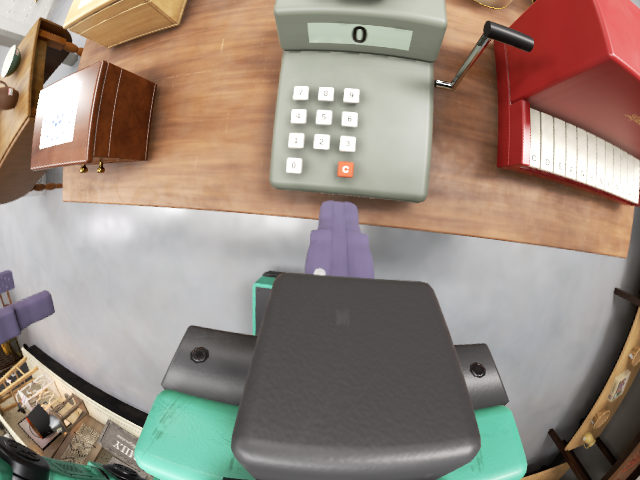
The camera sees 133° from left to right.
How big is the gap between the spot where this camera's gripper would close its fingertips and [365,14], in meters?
0.24

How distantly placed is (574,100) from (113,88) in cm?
61.2

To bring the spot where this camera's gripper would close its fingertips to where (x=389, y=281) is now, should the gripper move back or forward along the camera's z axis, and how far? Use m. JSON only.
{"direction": "back", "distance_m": 0.117}

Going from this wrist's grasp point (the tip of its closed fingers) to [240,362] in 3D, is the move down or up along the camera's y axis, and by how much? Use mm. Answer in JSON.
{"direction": "down", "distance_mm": 44}

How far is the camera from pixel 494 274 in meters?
1.21

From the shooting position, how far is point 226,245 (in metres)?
1.33

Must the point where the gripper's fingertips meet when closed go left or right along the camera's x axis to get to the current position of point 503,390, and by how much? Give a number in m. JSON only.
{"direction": "right", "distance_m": 0.033}

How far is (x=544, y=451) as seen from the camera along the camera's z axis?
1418mm

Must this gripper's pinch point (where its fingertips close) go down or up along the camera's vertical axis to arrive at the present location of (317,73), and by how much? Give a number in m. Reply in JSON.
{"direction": "up", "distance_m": 0.189}

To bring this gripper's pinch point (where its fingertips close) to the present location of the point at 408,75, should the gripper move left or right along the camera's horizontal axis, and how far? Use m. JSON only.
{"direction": "right", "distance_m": 0.098}

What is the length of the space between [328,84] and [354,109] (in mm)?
46

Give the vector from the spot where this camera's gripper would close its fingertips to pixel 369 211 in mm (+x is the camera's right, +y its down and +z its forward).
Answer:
(58, -24, 212)

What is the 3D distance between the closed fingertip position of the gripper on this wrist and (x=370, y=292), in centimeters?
12.3

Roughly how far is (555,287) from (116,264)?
2.72 metres

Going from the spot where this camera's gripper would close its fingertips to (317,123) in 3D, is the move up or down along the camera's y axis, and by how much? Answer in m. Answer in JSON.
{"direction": "up", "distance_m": 0.119}

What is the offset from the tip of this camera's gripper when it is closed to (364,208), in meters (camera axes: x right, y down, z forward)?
(0.051, -0.028, 0.212)

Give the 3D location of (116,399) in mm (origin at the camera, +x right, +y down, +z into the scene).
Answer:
(-1854, 1453, 1720)

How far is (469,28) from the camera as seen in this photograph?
30.6cm

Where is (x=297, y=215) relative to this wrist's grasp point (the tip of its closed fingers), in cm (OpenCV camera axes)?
(-4.3, -1.9, 22.4)

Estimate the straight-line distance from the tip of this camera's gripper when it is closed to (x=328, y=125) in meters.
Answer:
0.18
